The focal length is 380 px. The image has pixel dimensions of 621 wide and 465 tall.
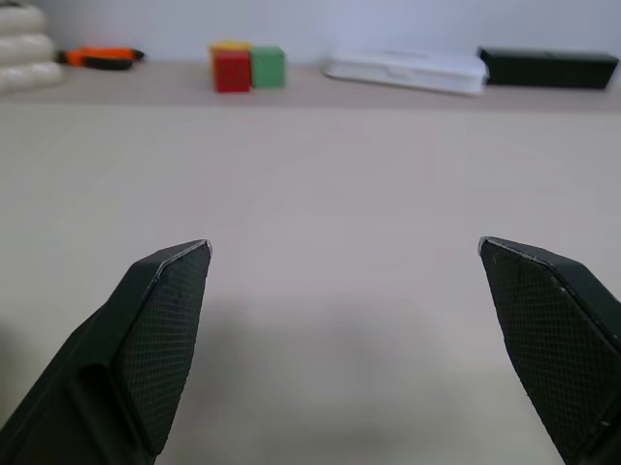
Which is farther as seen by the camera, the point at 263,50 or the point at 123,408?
the point at 263,50

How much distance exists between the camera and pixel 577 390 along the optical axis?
64 mm

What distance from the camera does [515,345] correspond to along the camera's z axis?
0.083m

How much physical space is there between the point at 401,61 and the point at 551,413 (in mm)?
470

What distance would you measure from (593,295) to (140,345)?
78 mm

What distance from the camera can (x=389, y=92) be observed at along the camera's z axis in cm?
45.9

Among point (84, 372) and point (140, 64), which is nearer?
point (84, 372)

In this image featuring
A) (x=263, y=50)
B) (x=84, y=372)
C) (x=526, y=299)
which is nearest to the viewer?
(x=84, y=372)

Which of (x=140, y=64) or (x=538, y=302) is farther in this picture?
(x=140, y=64)

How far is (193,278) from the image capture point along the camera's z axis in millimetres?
90

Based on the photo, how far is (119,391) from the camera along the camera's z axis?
58 mm

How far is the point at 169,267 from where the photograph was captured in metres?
0.076

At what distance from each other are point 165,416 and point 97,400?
0.056ft

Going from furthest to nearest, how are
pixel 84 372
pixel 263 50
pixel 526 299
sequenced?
pixel 263 50, pixel 526 299, pixel 84 372

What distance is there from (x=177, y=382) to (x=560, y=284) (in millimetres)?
76

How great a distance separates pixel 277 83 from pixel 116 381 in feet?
1.452

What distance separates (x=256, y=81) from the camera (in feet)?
1.454

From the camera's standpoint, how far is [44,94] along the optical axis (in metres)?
0.415

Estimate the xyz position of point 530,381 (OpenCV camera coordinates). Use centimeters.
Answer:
(4.6, 3.1, 7.8)

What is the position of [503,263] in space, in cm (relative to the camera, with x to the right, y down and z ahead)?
(4.6, 0.7, 9.0)

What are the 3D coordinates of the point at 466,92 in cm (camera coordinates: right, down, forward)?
(19.3, -17.0, 46.3)

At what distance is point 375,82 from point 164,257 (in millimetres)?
463

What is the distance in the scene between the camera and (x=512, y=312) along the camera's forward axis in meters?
0.085
